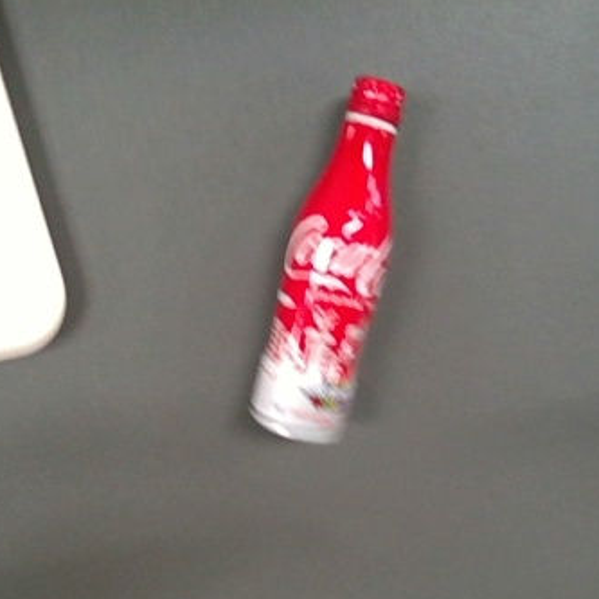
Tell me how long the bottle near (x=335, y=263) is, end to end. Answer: 18.7 centimeters
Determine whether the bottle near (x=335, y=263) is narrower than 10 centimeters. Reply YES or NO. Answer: YES
